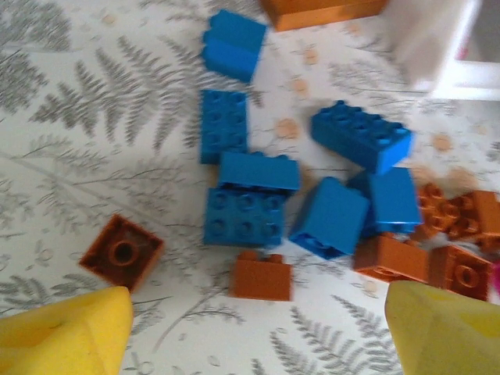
Looking from the camera, should the label 'the orange lego at column 387, row 259 is on the right of the orange-brown lego at column 126, row 251' be rejected?
A. yes
B. no
Answer: B
To bring the orange-brown lego at column 126, row 251 to the middle of the view, should the image content be dragged right or left?
A. left
B. right
Answer: B
If the centre marker had to be moved to sit on the orange lego at column 387, row 259, should the marker go left or right?
A. left
B. right
Answer: B
